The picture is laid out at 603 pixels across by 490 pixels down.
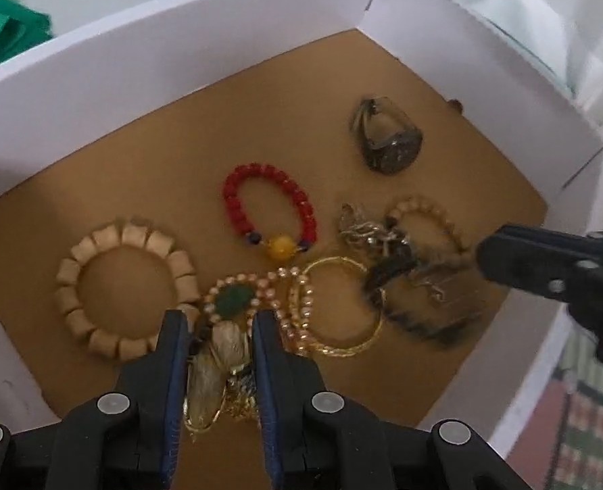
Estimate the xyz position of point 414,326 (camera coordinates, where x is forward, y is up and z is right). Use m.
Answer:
(0.276, -0.055, 0.079)

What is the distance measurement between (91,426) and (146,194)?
217mm

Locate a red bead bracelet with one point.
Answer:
(268,206)

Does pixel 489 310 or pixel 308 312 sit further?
pixel 489 310

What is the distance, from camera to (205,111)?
12.04 inches

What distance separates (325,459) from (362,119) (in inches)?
11.94

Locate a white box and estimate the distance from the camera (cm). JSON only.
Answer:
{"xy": [112, 54], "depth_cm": 21.6}

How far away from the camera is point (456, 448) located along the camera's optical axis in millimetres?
67

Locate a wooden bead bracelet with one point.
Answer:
[126, 290]

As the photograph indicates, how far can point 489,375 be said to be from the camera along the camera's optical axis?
21.8cm

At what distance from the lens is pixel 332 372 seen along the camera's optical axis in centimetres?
24.6

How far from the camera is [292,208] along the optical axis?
0.947ft

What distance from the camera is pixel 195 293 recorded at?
0.233 meters

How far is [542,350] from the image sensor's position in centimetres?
17.8

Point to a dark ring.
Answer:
(386, 135)

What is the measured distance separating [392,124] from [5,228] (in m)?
0.323

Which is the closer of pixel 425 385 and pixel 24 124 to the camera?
pixel 24 124

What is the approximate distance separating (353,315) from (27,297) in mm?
203

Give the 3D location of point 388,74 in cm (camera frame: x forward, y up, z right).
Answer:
(39.6, 17.1, 9.5)

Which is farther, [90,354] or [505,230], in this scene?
[90,354]

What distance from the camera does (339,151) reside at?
0.326 m
